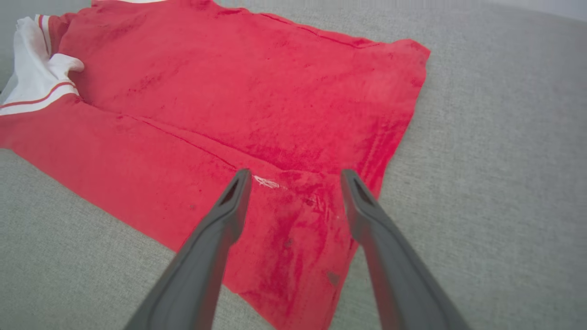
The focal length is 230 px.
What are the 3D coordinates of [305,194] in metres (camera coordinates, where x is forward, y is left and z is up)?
(0.156, -0.009, -0.022)

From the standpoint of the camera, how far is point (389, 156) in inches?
6.21

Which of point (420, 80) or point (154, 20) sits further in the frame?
point (154, 20)

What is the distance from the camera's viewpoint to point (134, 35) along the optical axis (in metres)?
0.259

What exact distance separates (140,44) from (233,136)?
18.0 centimetres

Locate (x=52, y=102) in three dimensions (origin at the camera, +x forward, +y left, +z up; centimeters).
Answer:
(20.6, 23.1, 5.7)

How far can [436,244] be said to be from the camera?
144 millimetres

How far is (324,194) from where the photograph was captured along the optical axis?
0.156 m

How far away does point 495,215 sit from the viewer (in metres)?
0.147

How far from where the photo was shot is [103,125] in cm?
19.5

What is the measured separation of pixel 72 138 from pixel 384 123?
269mm

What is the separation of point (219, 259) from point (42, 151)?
248 millimetres

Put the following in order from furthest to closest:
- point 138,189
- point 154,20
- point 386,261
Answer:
point 154,20
point 138,189
point 386,261

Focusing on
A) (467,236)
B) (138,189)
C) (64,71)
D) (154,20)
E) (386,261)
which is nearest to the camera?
(386,261)

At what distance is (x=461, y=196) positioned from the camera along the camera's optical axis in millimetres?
153

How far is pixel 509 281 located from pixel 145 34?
401 mm

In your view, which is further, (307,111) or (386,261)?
(307,111)

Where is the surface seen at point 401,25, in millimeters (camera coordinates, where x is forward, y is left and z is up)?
(228, -114, 142)

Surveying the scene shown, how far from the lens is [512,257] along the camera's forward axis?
13.7 cm

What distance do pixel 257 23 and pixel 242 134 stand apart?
14.5 cm

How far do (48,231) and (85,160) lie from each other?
67 millimetres

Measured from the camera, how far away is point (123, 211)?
0.172 m
